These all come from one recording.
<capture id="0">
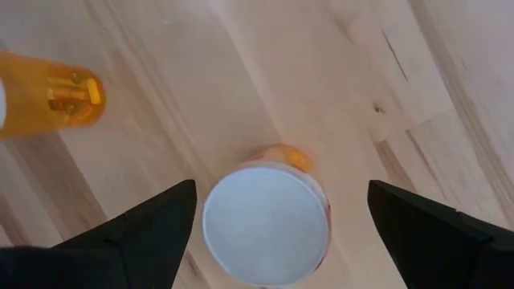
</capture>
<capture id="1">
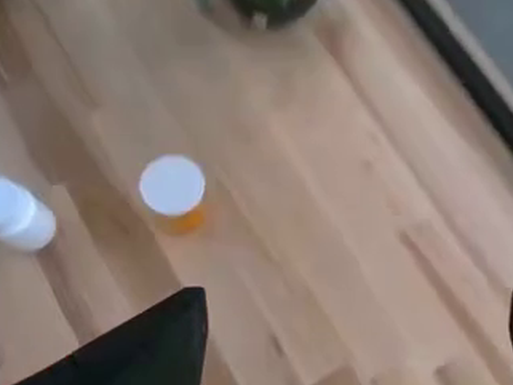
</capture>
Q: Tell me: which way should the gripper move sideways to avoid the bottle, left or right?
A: right
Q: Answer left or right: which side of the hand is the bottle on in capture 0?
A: left
